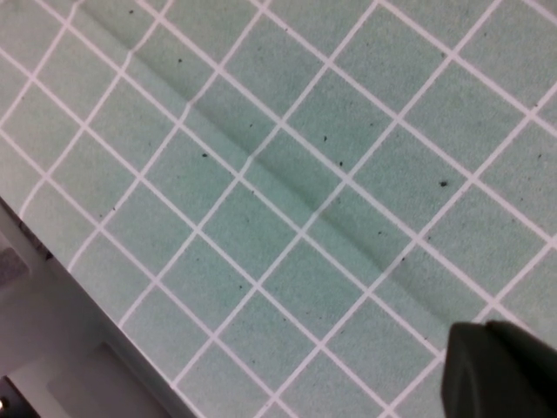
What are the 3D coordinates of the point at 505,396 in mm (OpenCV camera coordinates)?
(37, 29, 84)

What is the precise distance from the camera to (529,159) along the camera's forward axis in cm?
25.0

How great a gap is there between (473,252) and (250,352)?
0.128 m

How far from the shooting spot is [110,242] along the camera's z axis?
310mm

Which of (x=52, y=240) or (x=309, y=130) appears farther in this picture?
(x=52, y=240)

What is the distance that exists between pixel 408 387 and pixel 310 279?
7.3cm

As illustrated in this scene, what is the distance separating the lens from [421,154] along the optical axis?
0.858 feet

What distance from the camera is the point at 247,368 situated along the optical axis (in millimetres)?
291

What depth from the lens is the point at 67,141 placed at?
1.030 feet

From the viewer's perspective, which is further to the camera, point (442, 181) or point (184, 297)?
point (184, 297)

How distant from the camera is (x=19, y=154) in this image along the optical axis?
0.323 m

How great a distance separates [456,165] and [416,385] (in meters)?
0.111

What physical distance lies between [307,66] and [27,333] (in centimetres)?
37.2

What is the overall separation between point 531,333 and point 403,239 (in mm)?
73

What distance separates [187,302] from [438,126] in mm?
164

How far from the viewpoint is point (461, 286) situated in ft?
0.850

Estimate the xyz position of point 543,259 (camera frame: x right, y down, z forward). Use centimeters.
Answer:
(12.7, 2.0, 24.9)

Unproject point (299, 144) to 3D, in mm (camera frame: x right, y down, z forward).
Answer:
(15, -38, 277)

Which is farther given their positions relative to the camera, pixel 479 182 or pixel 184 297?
pixel 184 297

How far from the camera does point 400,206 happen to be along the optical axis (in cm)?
26.5

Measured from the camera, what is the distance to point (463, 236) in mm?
258
